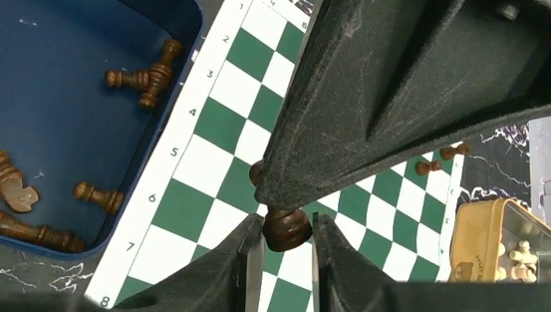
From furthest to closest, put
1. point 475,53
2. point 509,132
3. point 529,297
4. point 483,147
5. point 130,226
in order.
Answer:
point 509,132
point 483,147
point 130,226
point 475,53
point 529,297

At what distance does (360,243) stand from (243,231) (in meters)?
0.300

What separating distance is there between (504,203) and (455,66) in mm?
399

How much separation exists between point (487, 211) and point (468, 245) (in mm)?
43

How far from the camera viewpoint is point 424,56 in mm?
102

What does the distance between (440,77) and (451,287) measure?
0.088 meters

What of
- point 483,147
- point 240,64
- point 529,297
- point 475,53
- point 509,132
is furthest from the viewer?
point 509,132

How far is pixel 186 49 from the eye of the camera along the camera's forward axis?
1.011ft

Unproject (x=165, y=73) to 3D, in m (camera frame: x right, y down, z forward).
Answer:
(-0.077, -0.059, 0.315)

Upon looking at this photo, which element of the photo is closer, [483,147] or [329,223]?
[329,223]

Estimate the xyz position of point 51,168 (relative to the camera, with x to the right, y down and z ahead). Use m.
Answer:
(-0.140, 0.008, 0.281)

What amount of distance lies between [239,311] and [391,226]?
35.4cm

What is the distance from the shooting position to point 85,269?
28.2 centimetres

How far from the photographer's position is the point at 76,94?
0.299 metres

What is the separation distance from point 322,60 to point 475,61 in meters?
0.041

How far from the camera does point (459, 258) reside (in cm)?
45.7

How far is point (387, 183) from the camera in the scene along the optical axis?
0.435 metres

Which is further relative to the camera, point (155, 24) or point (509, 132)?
point (509, 132)

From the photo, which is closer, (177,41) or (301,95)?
(301,95)

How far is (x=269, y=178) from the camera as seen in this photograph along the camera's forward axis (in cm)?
12.1

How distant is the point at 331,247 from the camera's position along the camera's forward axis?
104mm

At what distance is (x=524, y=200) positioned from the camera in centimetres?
57.6

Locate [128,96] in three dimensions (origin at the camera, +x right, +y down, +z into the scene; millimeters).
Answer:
(-104, -42, 316)
